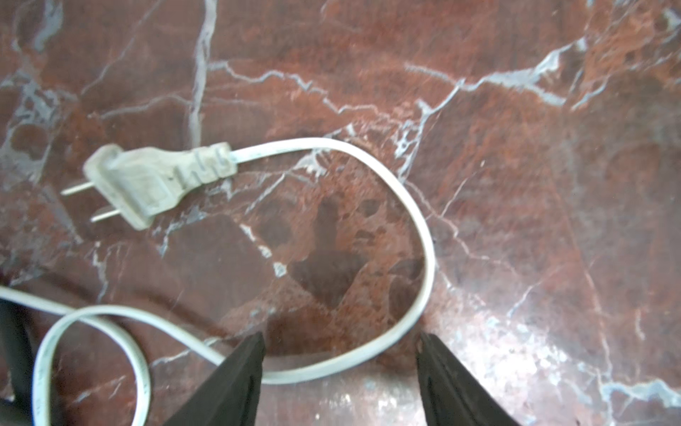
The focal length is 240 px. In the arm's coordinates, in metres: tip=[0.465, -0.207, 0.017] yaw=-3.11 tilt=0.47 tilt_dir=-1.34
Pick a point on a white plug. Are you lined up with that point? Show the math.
White plug: pixel (143, 179)
Going straight down, the gripper lands at: (340, 339)
Offset right in the picture: about -0.074 m
Offset up in the picture: about 0.061 m
Picture right, in the arm's axes = (cos(yaw), sin(yaw)) = (cos(-3.11), sin(-3.11)) = (-1.000, -0.032)
Picture up, in the arm's axes = (-sin(yaw), cos(yaw)) = (0.032, -1.000)
Move = offset right * picture right + offset up * picture up = -0.074 * (-1.000, -0.032) + 0.061 * (0.032, -1.000) = (0.076, -0.059) m
New position = tip + move = (0.465, -0.207) + (0.076, -0.059) = (0.541, -0.266) m
Distance to move = sqrt(0.076^2 + (-0.059)^2) = 0.096 m
Lined up (within 0.02 m)? 0.096 >= 0.02, so no
